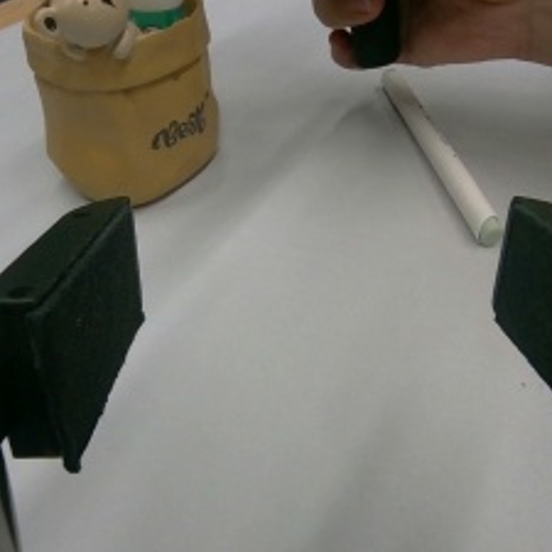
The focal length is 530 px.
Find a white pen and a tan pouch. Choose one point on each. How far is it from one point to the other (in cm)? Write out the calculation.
White pen: at (467, 197), depth ≈ 24.2 cm
Tan pouch: at (131, 114), depth ≈ 22.3 cm
Difference in the image plane ≈ 15.1 cm
Depth difference = 24.2 − 22.3 = 1.9 cm
Distance = √(difference in the image plane² + depth difference²) = √(15.1² + 1.9²) = 15.2 cm
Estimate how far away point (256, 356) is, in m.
0.197
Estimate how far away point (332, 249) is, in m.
0.235
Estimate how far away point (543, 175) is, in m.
0.269
